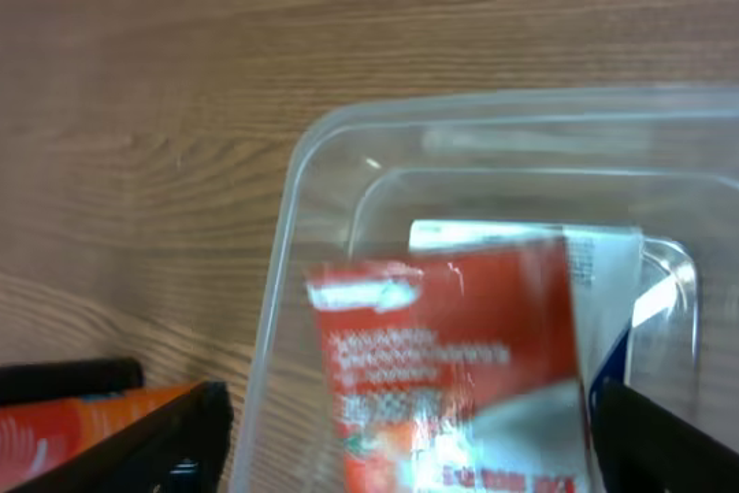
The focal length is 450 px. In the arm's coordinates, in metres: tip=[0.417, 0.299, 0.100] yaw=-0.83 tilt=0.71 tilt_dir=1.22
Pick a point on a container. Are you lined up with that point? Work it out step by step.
Container: pixel (702, 165)
Spot straight below the gripper: (449, 388)
Error right in the picture ≈ 0.085 m
Error up in the picture ≈ 0.081 m
Picture right, in the arm's axes = (cos(yaw), sin(yaw)) = (cos(-0.83), sin(-0.83)) = (0.675, -0.738)
Picture up, in the arm's axes = (-sin(yaw), cos(yaw)) = (0.738, 0.675)
Move = error right * picture right + error up * picture up = 0.085 * (0.675, -0.738) + 0.081 * (0.738, 0.675) = (0.117, -0.008) m
Target = tip + move = (0.417, 0.299) + (0.117, -0.008) = (0.534, 0.291) m
Length of the move = sqrt(0.117^2 + (-0.008)^2) = 0.117 m
Lined up (within 0.02 m)? 0.117 >= 0.02, so no
